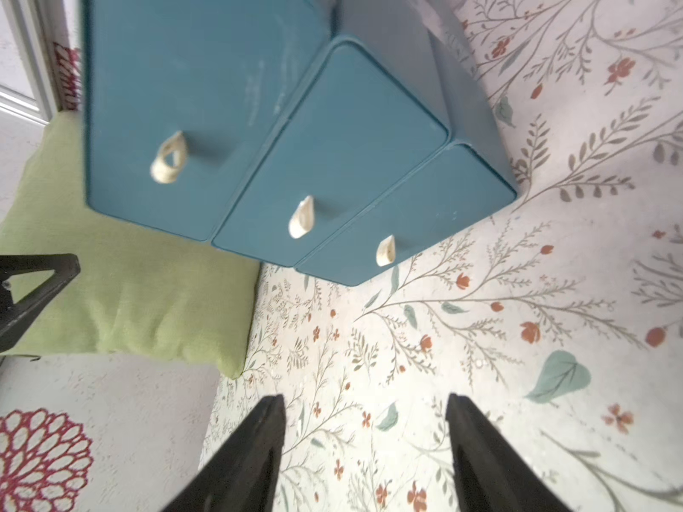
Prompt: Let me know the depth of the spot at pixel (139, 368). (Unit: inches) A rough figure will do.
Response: 26 in.

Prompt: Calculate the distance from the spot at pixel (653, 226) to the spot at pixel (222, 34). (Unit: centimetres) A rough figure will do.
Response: Approximately 21 cm.

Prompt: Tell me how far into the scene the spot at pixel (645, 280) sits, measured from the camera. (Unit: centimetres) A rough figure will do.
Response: 12 cm, roughly.

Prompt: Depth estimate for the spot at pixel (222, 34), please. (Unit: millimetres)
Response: About 109 mm.

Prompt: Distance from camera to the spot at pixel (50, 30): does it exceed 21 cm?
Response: Yes

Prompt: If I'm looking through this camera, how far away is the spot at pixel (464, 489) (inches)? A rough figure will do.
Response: Approximately 3 in.

